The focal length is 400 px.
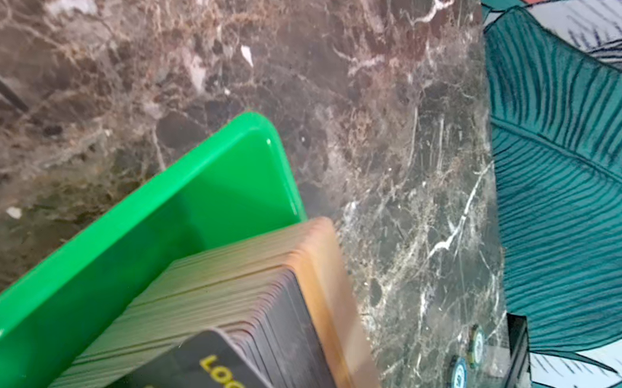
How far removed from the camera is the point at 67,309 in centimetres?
9.5

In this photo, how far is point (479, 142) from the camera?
44.8 cm

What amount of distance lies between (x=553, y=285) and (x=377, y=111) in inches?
17.41

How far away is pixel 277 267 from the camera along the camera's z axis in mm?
103

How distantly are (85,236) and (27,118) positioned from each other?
4.9 cm

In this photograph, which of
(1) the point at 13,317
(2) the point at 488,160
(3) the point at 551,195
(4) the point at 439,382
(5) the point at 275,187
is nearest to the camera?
(1) the point at 13,317

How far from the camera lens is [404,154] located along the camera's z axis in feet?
0.983

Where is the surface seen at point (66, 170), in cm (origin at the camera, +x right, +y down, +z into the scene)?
(-6.8, -0.7, 9.9)

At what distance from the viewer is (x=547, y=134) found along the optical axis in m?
0.547

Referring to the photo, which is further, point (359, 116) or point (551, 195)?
point (551, 195)

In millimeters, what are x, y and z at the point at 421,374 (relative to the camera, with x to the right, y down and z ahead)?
(77, 125, 316)

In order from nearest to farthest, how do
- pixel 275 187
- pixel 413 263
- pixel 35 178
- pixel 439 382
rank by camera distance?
1. pixel 35 178
2. pixel 275 187
3. pixel 413 263
4. pixel 439 382

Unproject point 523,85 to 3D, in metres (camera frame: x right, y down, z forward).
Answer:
(0.221, -0.108, 0.545)

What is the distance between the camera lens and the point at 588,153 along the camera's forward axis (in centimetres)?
53.6

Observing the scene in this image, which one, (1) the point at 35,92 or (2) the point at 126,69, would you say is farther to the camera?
(2) the point at 126,69

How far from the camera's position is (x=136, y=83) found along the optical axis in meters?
0.121

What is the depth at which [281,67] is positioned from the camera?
0.614 feet

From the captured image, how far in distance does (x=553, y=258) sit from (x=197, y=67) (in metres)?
0.559

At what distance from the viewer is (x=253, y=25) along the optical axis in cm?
17.3

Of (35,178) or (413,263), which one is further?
(413,263)

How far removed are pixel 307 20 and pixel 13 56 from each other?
143mm

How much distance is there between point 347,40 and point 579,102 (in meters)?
0.382

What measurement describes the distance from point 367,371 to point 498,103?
1.589ft
